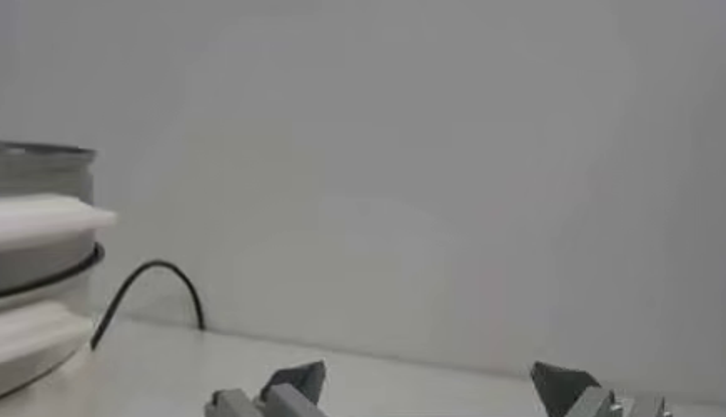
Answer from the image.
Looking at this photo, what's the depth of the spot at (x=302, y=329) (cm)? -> About 63.7 cm.
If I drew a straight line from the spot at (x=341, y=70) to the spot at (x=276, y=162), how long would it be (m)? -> Somewhere around 0.122 m.
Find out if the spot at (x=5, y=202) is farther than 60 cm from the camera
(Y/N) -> N
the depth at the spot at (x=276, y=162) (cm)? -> Depth: 62.0 cm.
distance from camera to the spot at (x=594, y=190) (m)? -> 0.531 m, roughly.
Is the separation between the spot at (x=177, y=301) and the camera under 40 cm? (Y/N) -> N
